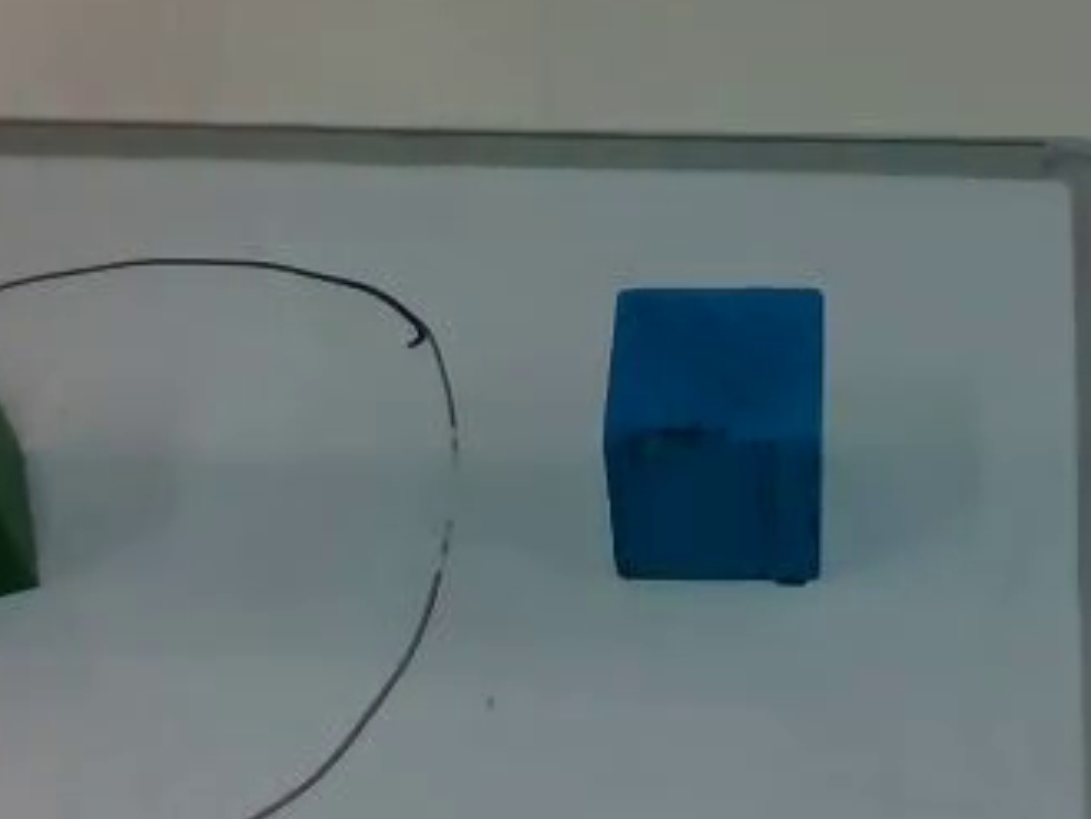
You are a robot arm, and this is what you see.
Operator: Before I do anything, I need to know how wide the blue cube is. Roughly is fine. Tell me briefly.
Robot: Looks like 48 mm.
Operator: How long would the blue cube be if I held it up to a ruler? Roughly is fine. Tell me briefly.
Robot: Around 68 mm, longest side.
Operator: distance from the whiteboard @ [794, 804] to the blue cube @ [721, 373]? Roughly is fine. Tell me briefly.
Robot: Roughly 99 mm in a straight line.
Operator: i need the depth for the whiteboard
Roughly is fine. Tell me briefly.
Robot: Roughly 442 mm from the viewpoint.
